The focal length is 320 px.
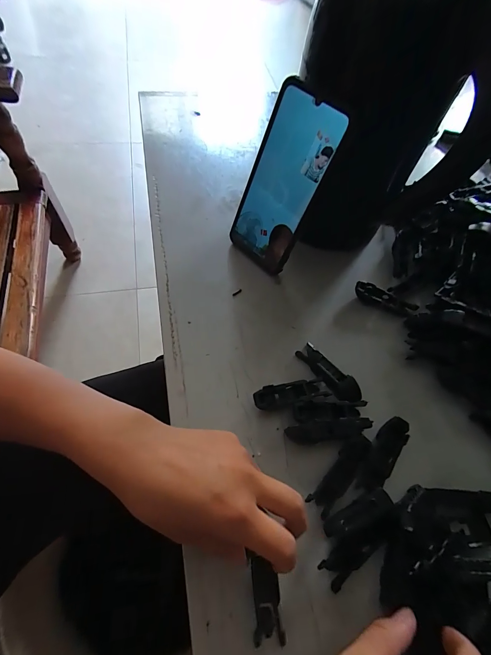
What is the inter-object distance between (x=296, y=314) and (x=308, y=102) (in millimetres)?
190

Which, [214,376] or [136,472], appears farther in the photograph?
[214,376]

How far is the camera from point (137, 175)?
1.321 meters

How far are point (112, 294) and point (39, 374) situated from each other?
80.6 cm

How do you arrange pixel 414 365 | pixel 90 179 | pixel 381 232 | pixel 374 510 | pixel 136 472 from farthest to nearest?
pixel 90 179 → pixel 381 232 → pixel 414 365 → pixel 374 510 → pixel 136 472

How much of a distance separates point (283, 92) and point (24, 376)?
0.307 m

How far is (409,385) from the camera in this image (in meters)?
0.317

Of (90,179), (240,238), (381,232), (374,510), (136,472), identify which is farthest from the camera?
(90,179)

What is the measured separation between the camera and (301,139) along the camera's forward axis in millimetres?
278

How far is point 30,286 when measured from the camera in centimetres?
63.2

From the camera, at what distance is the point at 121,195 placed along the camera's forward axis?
1.246m

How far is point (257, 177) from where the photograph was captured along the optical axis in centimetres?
32.0

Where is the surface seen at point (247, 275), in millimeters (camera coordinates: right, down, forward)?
(2, -60, 365)

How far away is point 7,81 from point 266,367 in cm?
76.1

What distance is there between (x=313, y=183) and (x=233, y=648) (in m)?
0.363

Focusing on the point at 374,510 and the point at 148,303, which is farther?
the point at 148,303

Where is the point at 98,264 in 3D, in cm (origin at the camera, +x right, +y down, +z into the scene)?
(-50.7, -21.7, 109.4)

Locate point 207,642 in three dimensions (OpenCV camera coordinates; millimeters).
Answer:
(-25, 210, 211)

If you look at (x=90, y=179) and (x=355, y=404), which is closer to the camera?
(x=355, y=404)

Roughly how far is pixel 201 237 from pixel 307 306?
0.524 ft

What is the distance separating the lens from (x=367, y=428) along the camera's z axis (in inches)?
10.79

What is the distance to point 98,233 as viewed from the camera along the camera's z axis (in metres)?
1.169

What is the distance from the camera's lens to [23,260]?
65.8 centimetres
